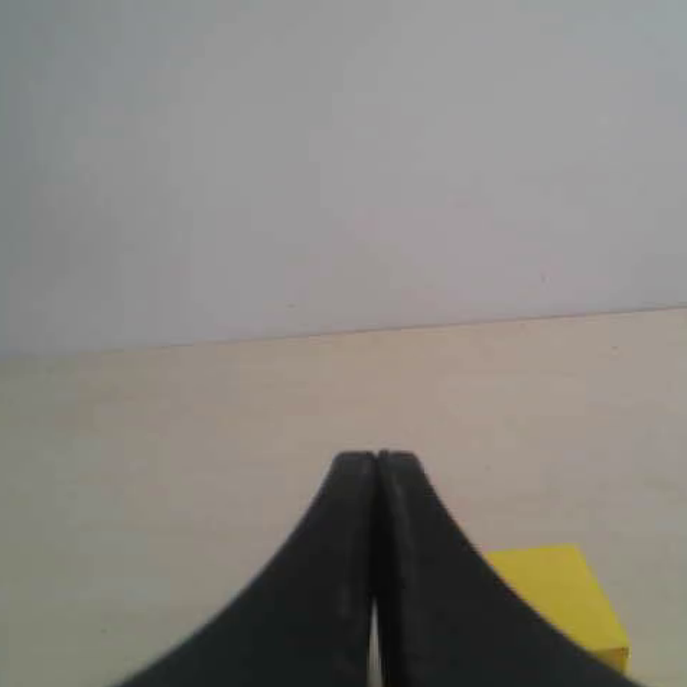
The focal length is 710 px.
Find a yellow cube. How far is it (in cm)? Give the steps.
Pixel: (567, 601)
Edge pixels: (525, 549), (630, 654)
Apparent size = sqrt((630 - 525)^2 + (654 - 549)^2) = 148 px
Actual size: about 6.3 cm
Distance from the camera = focal length * actual size / apparent size = 710 * 6.3 / 148 = 30.2 cm
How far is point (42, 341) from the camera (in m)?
0.693
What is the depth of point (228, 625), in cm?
6.9
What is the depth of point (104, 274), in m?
0.667
